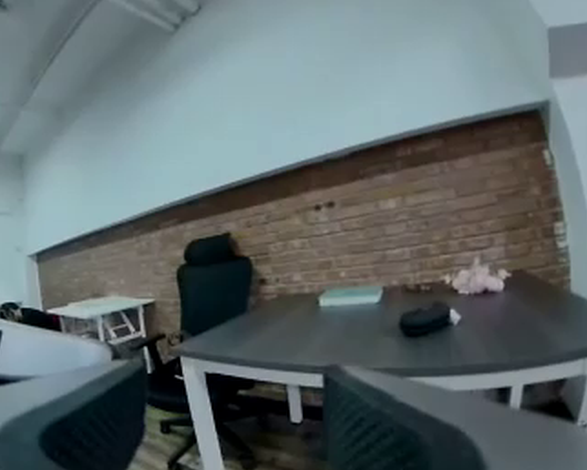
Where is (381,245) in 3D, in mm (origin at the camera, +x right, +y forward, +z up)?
(421, 1321, -48)

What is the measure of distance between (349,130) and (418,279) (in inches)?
29.45

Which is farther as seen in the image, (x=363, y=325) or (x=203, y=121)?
(x=203, y=121)

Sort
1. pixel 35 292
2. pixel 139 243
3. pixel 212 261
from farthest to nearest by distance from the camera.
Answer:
pixel 35 292 → pixel 139 243 → pixel 212 261

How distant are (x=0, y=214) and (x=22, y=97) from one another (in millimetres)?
1839

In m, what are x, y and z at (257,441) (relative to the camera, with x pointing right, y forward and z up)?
(-0.146, 1.291, -1.124)

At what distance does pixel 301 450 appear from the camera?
3.967 ft

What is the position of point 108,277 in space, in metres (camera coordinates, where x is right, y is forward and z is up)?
(-1.700, 2.170, -0.418)

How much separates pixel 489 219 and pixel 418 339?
80.3cm

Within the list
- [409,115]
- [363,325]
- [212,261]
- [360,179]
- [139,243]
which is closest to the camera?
[363,325]

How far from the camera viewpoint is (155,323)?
1918 mm

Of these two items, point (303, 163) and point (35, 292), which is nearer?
point (303, 163)

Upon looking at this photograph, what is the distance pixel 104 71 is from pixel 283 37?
1.930 meters

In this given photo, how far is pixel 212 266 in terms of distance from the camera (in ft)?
5.019

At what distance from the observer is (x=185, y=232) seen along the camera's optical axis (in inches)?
69.94

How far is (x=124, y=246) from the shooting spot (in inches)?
80.78

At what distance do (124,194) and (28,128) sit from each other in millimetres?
2549

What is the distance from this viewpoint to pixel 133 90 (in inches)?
71.05

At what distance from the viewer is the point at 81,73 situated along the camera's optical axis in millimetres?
2061

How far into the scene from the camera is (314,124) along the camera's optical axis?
128.7cm

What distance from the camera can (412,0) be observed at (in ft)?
3.533

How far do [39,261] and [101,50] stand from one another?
3.116m

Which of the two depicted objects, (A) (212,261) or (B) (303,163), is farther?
(A) (212,261)
